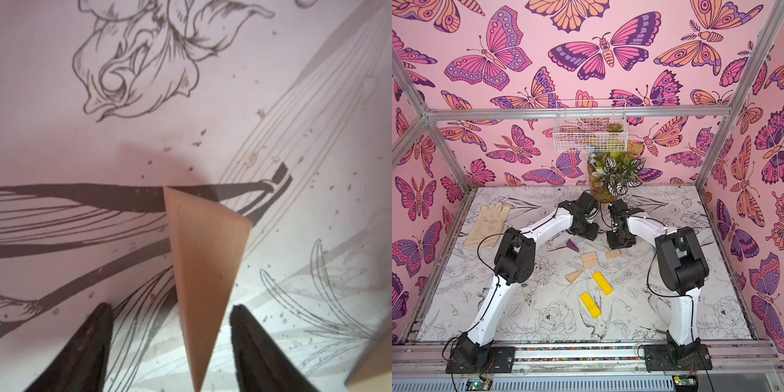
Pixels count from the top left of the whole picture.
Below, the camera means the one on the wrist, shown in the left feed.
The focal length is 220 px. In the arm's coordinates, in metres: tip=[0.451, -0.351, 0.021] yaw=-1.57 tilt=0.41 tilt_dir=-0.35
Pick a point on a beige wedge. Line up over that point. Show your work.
Beige wedge: at (204, 271)
Spot straight below the gripper: (173, 316)
Offset right in the picture: about 0.006 m
Offset up in the picture: about 0.029 m
Picture right, in the arm's axes = (cos(yaw), sin(yaw)) = (cos(-1.57), sin(-1.57)) = (0.001, -1.000)
Picture up, in the arm's axes = (-sin(yaw), cos(yaw)) = (1.000, 0.001)
Move = offset right * picture right + offset up * picture up = 0.006 * (0.001, -1.000) + 0.029 * (1.000, 0.001) = (0.029, -0.006) m
New position = tip + move = (0.451, -0.351) + (0.029, -0.006) = (0.480, -0.357) m
Length of the move = sqrt(0.029^2 + (-0.006)^2) = 0.030 m
Lined up before moving (within 0.02 m)? 0.030 >= 0.02, so no
